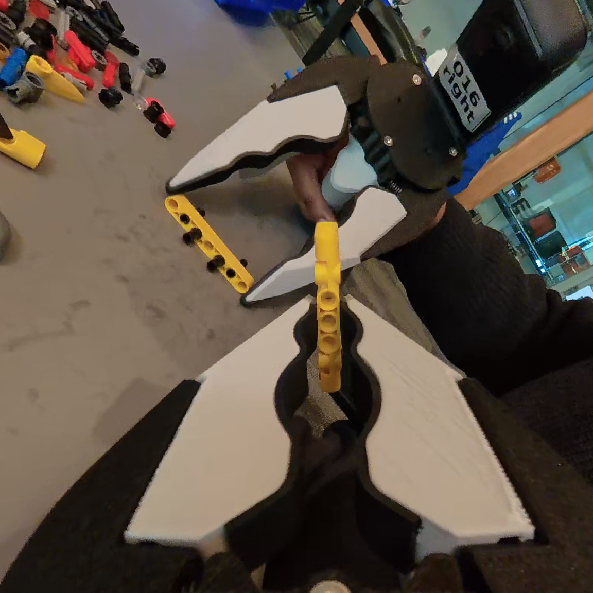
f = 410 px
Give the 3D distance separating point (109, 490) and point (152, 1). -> Between point (109, 490) and point (152, 1), the distance is 0.34m.
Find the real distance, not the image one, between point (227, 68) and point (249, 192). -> Measured point to point, point (227, 68) and point (249, 192) are 0.15m apart.
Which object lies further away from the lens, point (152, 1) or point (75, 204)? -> Measured from the camera, the farther of point (152, 1) and point (75, 204) is point (152, 1).
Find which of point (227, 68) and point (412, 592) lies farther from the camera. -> Looking at point (227, 68) and point (412, 592), the one further back is point (227, 68).
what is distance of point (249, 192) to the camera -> Point (249, 192) lies at roughly 0.28m from the camera.
